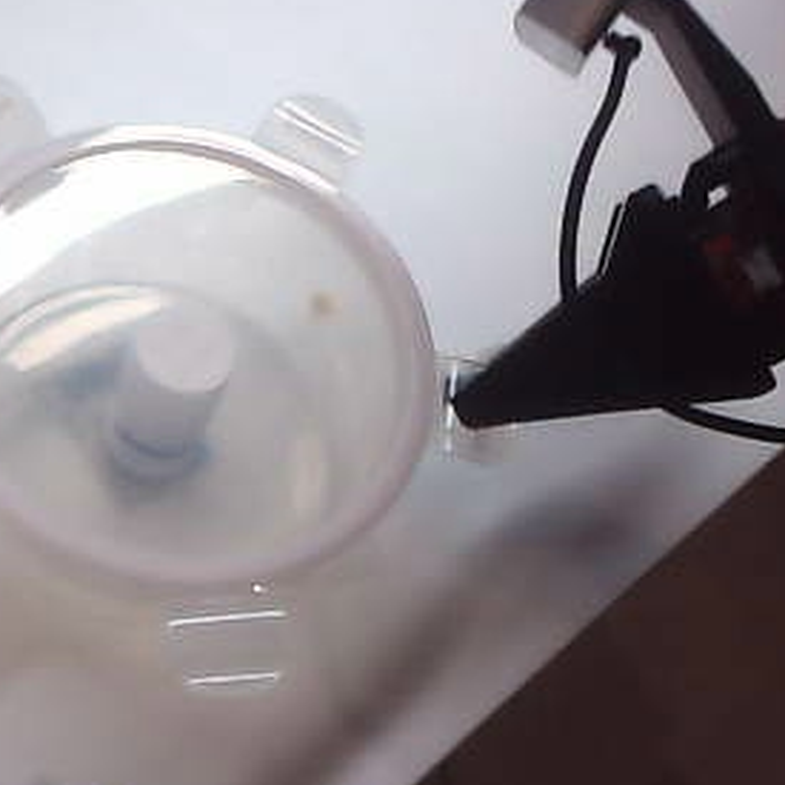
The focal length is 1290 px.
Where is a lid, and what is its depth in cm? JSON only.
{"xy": [172, 341], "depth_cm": 40.0}
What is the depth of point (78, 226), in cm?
41.8
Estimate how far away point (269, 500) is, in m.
0.446
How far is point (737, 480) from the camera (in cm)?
49.6
